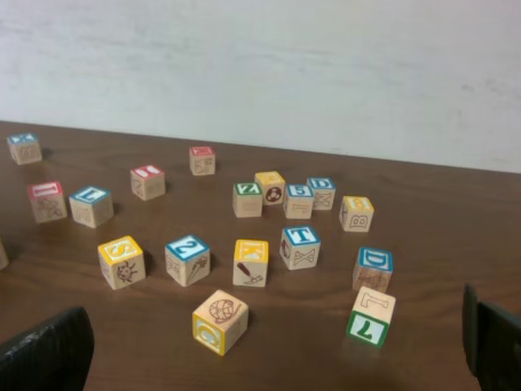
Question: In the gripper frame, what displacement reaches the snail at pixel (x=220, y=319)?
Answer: It's 4.0 cm to the left, 11.4 cm down and 13.7 cm forward in the gripper's frame.

